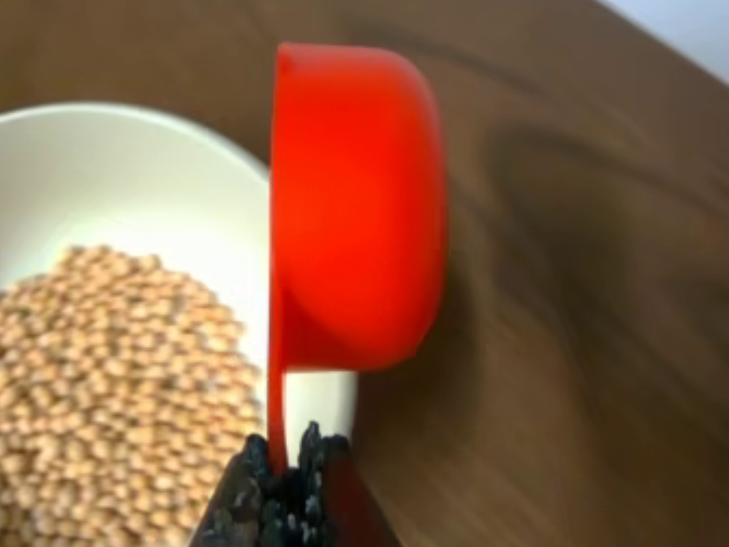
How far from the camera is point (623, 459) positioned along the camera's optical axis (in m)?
0.295

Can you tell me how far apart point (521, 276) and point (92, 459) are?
0.635 feet

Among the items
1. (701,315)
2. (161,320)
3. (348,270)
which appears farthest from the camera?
(701,315)

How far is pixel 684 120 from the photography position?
357 millimetres

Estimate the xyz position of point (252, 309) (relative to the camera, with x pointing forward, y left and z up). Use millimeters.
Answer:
(254, 41, -13)

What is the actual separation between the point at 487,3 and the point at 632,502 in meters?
0.248

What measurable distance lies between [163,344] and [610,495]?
0.598 feet

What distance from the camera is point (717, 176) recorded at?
34.7 centimetres

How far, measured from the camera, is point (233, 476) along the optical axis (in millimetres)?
89

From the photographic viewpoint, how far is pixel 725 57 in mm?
358

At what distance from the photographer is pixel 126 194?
0.243 meters

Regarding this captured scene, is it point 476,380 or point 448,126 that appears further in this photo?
point 448,126

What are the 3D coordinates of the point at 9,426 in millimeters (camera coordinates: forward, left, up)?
(231, 123, -53)

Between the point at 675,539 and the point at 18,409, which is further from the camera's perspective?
the point at 675,539

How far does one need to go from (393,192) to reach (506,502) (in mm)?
213

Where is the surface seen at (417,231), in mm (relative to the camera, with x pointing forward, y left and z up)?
(106, -7, 6)

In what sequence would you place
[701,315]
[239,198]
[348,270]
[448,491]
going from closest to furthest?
[348,270], [239,198], [448,491], [701,315]

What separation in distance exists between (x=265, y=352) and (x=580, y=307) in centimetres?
14.5

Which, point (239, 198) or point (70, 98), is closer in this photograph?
point (239, 198)

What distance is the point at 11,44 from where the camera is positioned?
0.341 m

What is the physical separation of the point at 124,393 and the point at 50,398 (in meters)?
0.026

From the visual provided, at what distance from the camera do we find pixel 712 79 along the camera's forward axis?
1.206 feet

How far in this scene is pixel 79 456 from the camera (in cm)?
22.8
